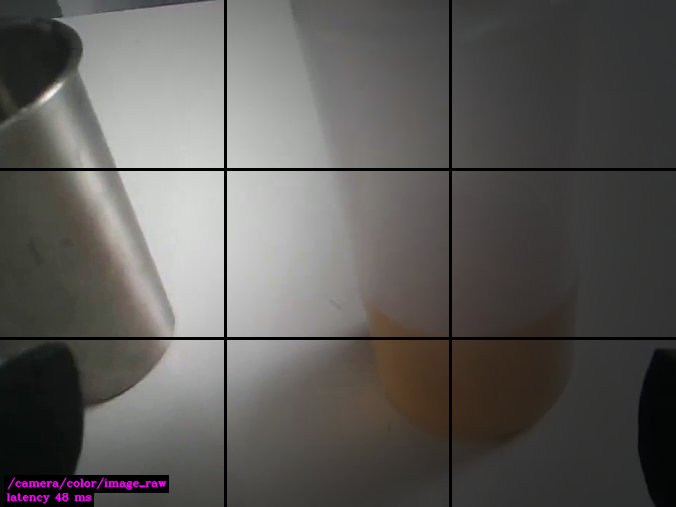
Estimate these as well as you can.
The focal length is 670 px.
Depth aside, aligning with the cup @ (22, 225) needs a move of 3.7 inches left and 0.3 inches up.
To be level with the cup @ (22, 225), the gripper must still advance 2.8 inches.
